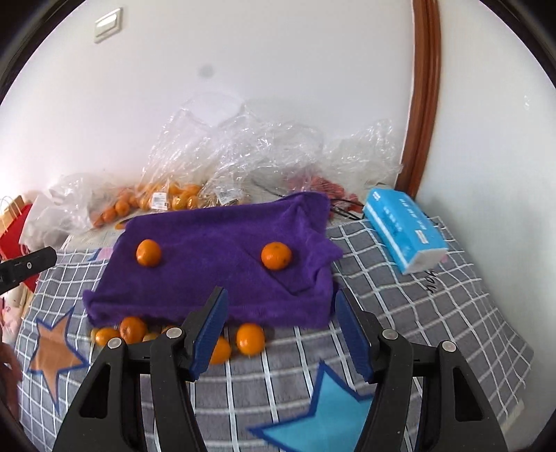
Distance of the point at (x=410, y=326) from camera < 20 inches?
Yep.
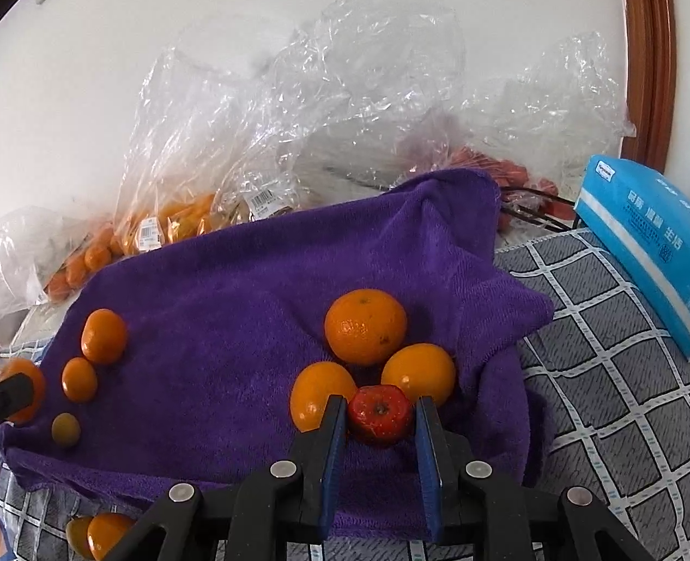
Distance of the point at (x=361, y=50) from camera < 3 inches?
Nope.
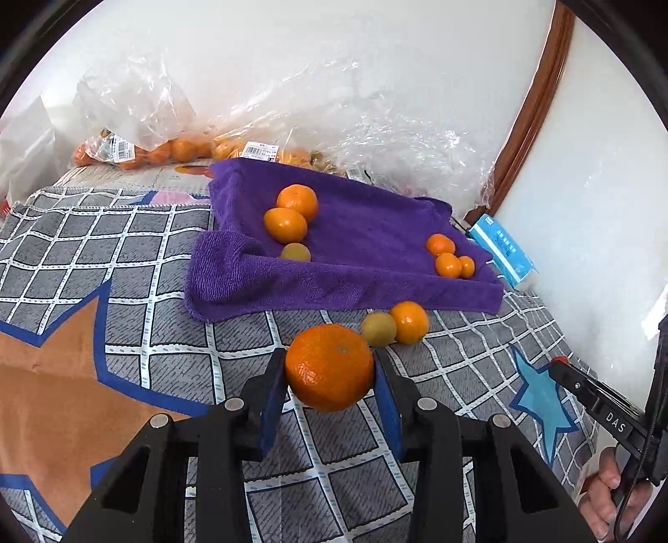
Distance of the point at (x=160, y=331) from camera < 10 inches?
Yep.
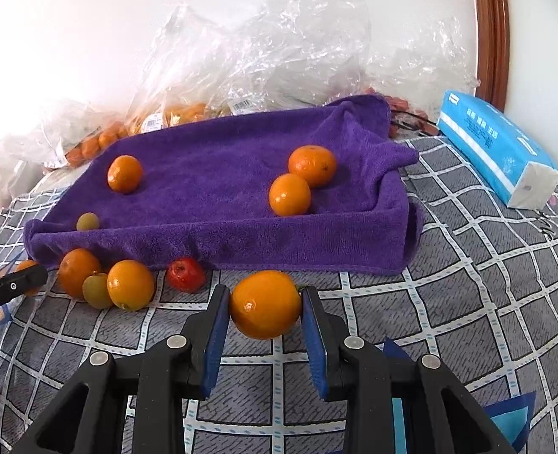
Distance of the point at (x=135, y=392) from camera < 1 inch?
Nope.
